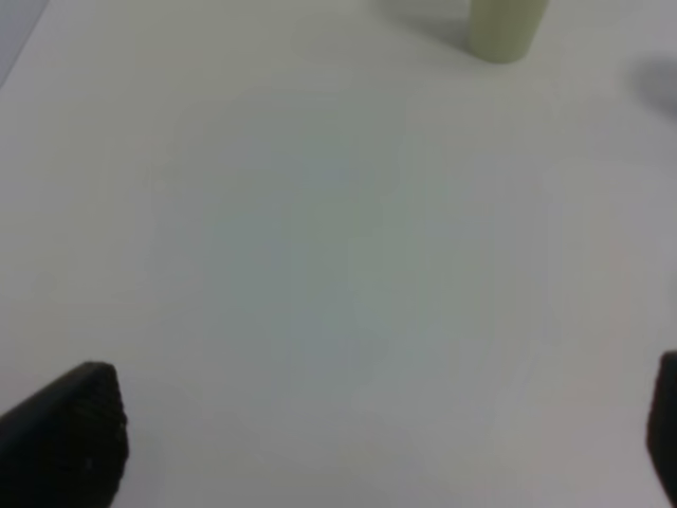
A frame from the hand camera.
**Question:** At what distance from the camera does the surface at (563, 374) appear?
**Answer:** 31.9 cm

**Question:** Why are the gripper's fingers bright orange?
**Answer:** They aren't orange; they're black.

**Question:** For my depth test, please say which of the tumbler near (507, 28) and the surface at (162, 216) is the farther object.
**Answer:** The tumbler near (507, 28)

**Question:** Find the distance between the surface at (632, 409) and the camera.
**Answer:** 30.8 cm

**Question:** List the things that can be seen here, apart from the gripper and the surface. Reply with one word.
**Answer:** cup

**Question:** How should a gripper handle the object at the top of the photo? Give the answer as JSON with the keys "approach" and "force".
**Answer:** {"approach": "close the fingers around opposite sides", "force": "gentle"}

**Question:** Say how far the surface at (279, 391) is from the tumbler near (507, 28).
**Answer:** 30.2 cm

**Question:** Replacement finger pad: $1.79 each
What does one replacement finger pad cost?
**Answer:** $1.79

